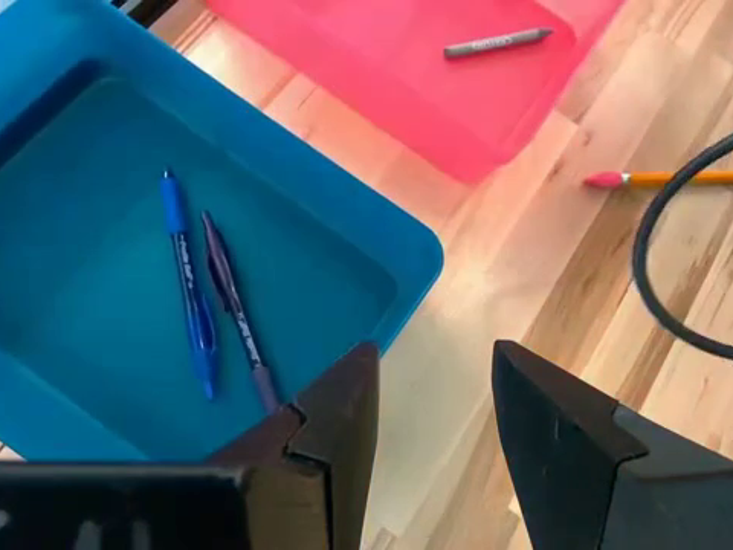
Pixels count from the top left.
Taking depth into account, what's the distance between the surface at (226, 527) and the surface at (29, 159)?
34.3 centimetres
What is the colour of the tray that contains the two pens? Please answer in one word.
Blue
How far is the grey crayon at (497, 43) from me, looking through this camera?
35.5 centimetres
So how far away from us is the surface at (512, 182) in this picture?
33.6 centimetres
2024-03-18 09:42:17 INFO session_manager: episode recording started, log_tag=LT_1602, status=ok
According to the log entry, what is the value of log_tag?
LT_1602
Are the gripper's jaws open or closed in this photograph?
Open
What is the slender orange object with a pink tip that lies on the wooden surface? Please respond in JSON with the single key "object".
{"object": "pencil"}
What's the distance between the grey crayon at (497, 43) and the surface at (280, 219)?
20.4 centimetres
